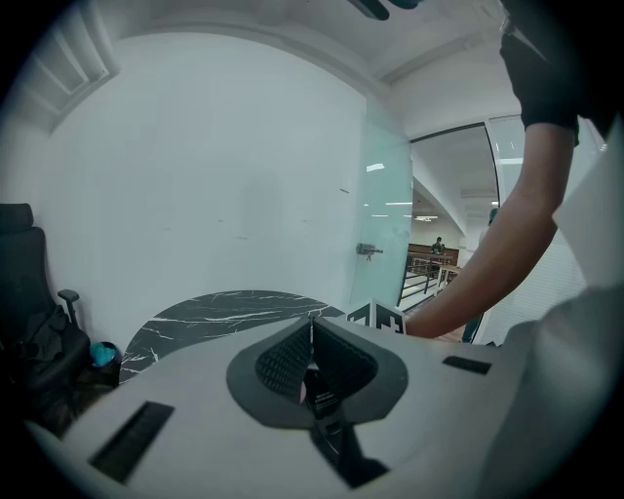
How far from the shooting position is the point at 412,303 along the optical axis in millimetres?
2322

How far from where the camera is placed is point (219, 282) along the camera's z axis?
2.322 feet

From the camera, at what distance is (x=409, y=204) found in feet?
4.532

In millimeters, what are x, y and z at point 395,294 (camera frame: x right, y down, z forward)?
(899, 511, 1413)

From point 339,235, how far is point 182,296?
3.409ft

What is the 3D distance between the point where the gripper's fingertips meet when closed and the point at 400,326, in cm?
13.3

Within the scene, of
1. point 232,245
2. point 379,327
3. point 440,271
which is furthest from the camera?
point 440,271

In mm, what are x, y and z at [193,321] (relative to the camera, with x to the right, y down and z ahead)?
(-417, 262, 406)

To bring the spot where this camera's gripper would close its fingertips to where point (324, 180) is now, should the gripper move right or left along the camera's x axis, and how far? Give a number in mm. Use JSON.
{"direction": "right", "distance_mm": 77}

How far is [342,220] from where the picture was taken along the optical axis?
1.027 meters

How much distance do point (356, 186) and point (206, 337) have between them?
3.979 ft

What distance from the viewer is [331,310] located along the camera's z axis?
65.9 centimetres

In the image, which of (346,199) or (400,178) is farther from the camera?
(400,178)

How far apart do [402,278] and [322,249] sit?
3.559 feet

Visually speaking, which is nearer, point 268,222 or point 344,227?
point 268,222

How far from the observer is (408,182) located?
1.333 m

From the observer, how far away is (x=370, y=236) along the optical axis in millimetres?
1147

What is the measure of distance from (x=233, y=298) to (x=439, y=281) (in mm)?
4540

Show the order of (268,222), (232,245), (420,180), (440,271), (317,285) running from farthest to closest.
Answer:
(440,271), (420,180), (317,285), (268,222), (232,245)

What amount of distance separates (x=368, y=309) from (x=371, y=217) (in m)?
1.100

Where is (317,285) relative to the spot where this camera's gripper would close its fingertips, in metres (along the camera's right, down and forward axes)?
(0.033, 0.207, 0.880)

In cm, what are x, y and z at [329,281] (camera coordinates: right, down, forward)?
(12.6, 24.3, 103.1)

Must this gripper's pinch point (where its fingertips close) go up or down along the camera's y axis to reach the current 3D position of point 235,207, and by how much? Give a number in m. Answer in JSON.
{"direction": "up", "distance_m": 0.265}

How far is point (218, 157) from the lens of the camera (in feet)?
2.063

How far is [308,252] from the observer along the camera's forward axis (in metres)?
0.935

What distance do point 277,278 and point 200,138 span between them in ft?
2.963

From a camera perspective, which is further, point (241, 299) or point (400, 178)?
point (400, 178)
